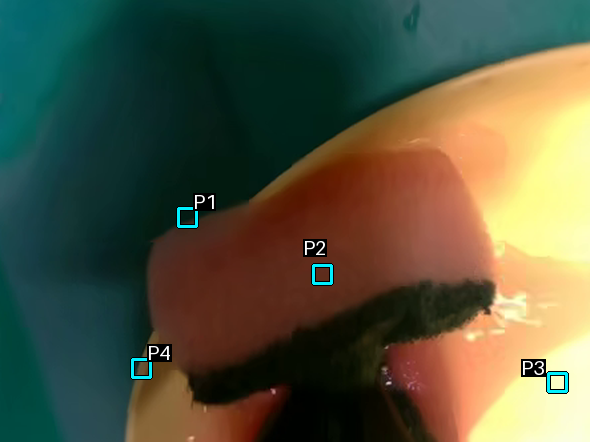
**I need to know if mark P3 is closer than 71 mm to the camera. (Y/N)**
N

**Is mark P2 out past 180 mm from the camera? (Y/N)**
N

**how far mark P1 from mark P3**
95 mm

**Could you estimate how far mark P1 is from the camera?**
91 mm

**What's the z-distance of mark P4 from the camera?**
105 mm

